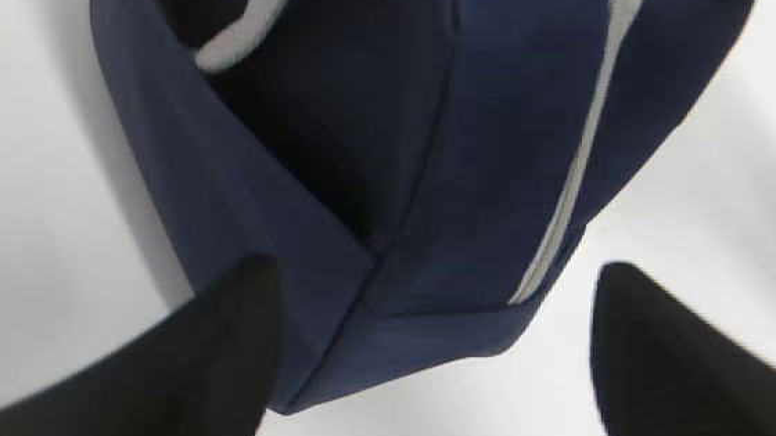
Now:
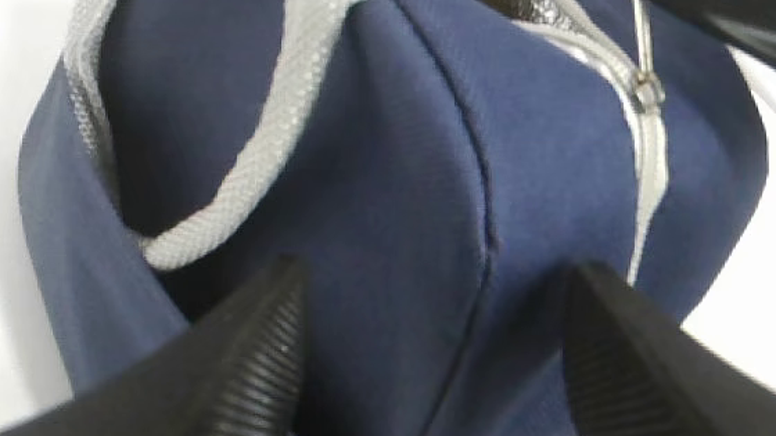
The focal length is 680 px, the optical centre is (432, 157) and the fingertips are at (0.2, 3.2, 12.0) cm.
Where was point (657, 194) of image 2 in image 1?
[631, 8]
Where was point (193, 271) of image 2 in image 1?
[234, 72]
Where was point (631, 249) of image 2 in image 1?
[601, 56]
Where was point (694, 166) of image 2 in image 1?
out of view
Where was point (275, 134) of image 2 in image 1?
out of view
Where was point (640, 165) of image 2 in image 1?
out of view
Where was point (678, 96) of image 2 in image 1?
out of view
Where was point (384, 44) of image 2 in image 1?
out of view
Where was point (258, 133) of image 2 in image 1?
out of view
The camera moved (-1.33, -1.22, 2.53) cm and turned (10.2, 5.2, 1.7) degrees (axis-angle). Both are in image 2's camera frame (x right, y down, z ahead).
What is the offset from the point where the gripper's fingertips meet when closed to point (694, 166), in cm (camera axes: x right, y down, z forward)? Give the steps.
Match in image 1: out of view, so can't triangulate
Depth ≈ 14.8 cm
Right of the camera = (x - centre x) * depth / focal length = (694 - 432) * 14.8 / 680 = 5.7 cm
Down from the camera = (y - centre y) * depth / focal length = (166 - 157) * 14.8 / 680 = 0.2 cm
Offset = (right, down, depth) - fingertips = (5.7, 0.2, 14.8) - (0.2, 3.2, 12.0) = (5.5, -3.0, 2.8) cm
Between the fingers? no
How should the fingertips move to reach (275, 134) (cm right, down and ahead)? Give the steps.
Match in image 1: out of view, so can't triangulate
Depth ≈ 13.2 cm
Right of the camera = (x - centre x) * depth / focal length = (275 - 432) * 13.2 / 680 = -3.0 cm
Down from the camera = (y - centre y) * depth / focal length = (134 - 157) * 13.2 / 680 = -0.4 cm
Offset = (right, down, depth) - fingertips = (-3.0, -0.4, 13.2) - (0.2, 3.2, 12.0) = (-3.2, -3.6, 1.2) cm
Between the fingers? no
